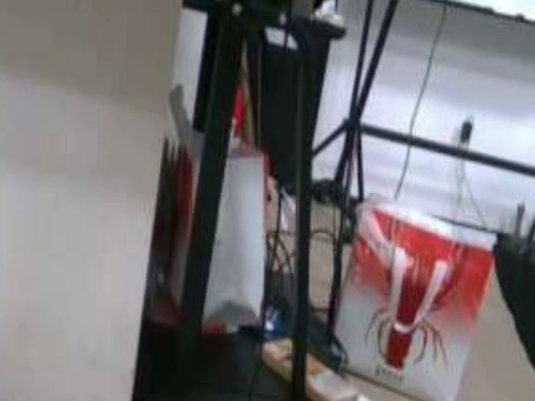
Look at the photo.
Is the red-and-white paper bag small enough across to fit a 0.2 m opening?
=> Nope
